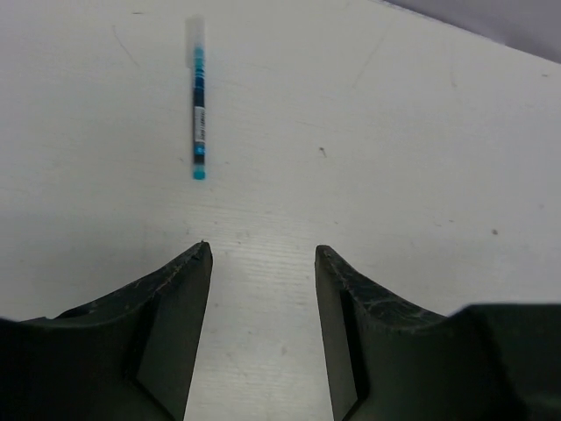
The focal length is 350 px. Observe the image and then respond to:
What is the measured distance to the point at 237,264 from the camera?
0.937ft

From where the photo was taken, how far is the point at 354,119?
1.075ft

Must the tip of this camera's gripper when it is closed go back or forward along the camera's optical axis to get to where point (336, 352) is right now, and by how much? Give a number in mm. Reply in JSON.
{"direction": "back", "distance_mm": 52}

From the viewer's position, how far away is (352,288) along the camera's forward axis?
0.094 m

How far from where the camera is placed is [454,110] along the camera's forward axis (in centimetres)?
35.9

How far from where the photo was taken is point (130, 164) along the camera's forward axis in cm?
27.2

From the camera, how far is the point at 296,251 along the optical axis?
0.983ft

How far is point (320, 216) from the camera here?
0.308 metres

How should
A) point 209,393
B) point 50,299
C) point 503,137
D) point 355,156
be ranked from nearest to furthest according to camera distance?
point 50,299, point 209,393, point 355,156, point 503,137

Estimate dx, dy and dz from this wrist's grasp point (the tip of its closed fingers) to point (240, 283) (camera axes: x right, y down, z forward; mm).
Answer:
(-22, 41, 135)

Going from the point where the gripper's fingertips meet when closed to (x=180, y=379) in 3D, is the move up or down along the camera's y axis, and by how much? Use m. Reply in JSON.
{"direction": "down", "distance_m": 0.034}

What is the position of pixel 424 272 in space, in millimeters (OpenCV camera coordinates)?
(145, 56, 330)

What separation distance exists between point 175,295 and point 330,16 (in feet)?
1.078

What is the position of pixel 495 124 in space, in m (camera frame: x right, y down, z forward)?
(0.242, -0.098, 0.372)

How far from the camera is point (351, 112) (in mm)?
327

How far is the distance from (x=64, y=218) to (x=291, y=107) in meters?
0.208

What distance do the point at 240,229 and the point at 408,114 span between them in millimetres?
206

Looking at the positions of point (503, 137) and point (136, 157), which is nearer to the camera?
point (136, 157)

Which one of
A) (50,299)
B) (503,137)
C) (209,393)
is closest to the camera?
(50,299)

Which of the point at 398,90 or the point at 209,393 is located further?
the point at 398,90

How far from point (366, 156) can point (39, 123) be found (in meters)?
0.276

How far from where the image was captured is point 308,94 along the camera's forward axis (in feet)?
1.046

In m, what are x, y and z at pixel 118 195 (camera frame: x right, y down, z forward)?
(-0.121, -0.015, 0.268)

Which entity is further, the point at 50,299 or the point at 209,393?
the point at 209,393

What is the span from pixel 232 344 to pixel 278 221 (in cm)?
10.8

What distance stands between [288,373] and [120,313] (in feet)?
0.798

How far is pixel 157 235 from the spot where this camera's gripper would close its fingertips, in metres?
0.150
